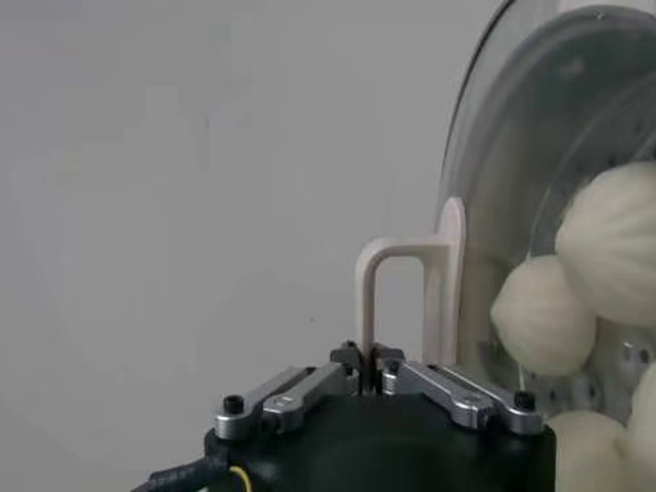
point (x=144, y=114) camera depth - 51 centimeters
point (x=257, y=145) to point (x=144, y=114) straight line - 13 centimeters
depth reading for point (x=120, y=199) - 52 centimeters
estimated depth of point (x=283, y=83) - 50 centimeters
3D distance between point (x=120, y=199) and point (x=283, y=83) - 23 centimeters
